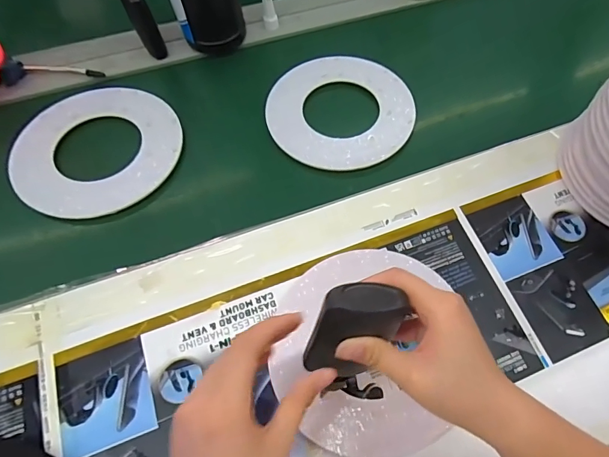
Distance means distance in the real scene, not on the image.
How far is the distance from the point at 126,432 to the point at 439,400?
29.7 centimetres

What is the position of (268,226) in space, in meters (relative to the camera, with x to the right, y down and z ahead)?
(-0.038, -0.002, 0.501)

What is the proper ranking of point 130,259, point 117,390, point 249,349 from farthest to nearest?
point 130,259
point 117,390
point 249,349

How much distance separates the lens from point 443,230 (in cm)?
47.9

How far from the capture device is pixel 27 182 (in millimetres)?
550

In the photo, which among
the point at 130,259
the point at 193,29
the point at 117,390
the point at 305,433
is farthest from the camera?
the point at 193,29

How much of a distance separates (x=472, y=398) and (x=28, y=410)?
40.2 centimetres

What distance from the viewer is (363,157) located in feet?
1.752

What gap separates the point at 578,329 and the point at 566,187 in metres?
0.175

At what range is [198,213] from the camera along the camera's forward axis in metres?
0.524

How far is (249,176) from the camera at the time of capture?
542mm

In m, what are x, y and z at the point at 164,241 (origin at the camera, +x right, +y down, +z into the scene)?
(-0.154, 0.015, 0.519)

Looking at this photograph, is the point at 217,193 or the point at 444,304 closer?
the point at 444,304

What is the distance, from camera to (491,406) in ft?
0.824

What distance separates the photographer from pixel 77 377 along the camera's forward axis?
17.54 inches

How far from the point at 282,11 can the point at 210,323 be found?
0.481m

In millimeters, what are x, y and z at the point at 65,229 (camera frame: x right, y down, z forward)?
(-265, 1, 535)

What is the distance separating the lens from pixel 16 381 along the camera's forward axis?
45.1 centimetres

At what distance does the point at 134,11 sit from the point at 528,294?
0.594m

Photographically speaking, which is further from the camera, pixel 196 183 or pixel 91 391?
pixel 196 183

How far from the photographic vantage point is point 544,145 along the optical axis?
1.698 ft

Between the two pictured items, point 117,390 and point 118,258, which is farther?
point 118,258

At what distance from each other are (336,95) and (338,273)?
0.892 feet
